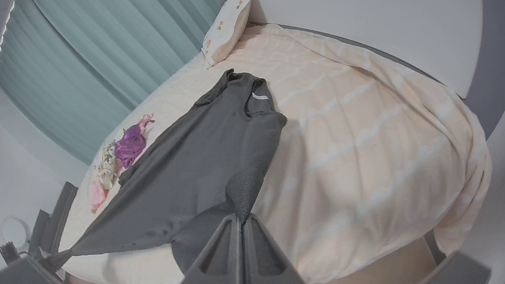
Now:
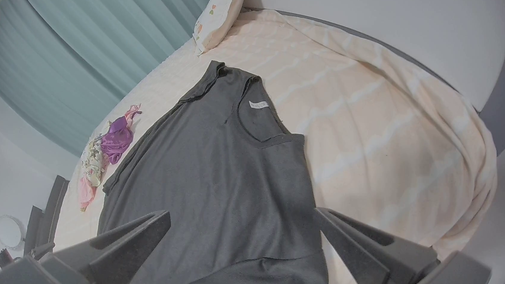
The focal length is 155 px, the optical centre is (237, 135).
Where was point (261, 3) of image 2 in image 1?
[265, 18]
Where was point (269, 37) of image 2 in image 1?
[272, 49]
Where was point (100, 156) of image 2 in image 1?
[113, 160]
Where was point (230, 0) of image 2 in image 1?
[236, 16]
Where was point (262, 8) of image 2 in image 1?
[265, 22]
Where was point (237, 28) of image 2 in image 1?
[243, 42]
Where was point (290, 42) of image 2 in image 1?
[291, 53]
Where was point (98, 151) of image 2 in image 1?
[111, 156]
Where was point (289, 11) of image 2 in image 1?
[290, 25]
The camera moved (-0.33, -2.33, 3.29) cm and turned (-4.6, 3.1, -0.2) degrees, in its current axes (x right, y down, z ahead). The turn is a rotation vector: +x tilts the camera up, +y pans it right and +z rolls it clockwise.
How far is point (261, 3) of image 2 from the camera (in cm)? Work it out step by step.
Same point in image 1: (265, 18)
Lens distortion: too large to triangulate
Estimated depth ≈ 54.2 cm
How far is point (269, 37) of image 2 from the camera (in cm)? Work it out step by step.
Same point in image 1: (272, 49)
Lens distortion: too large to triangulate
Estimated depth ≈ 43.1 cm
